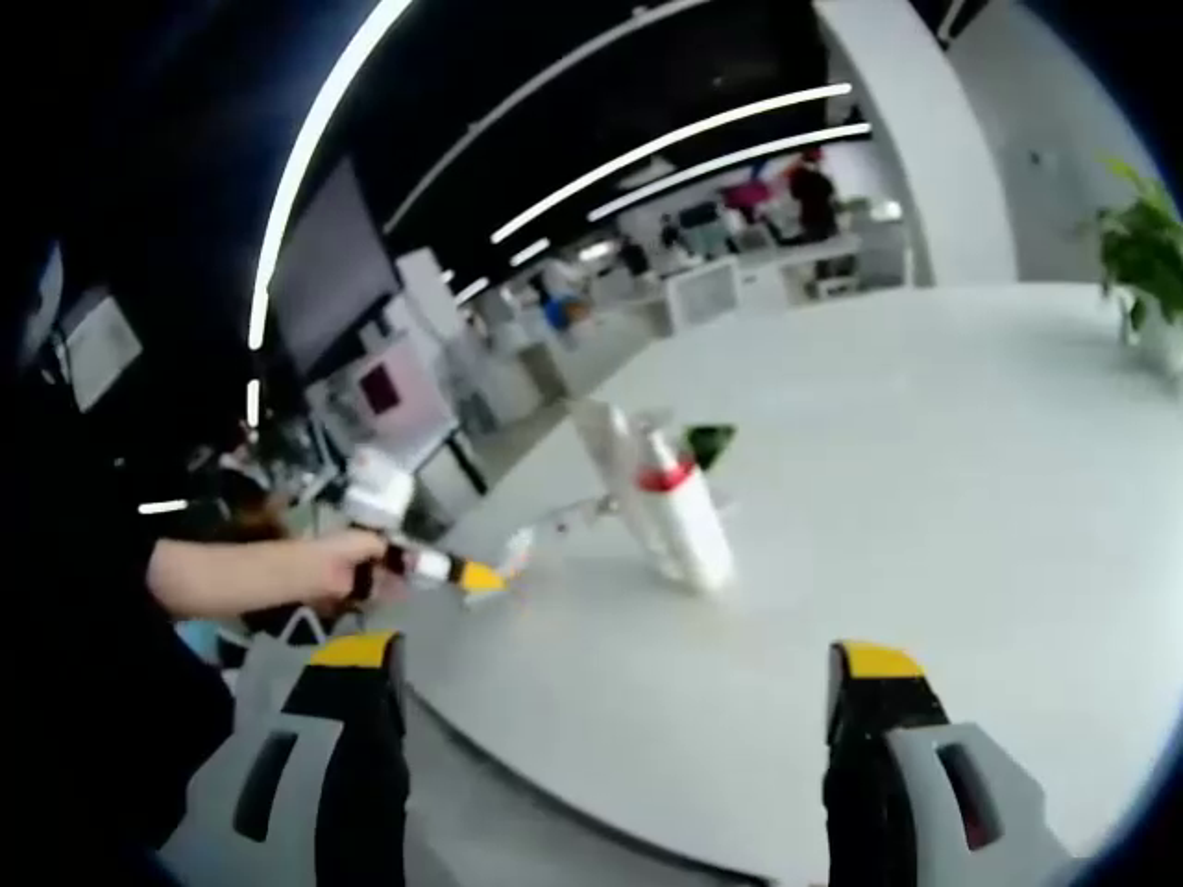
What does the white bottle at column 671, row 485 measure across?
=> 4.8 centimeters
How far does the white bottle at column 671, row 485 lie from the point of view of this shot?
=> 27.5 centimeters
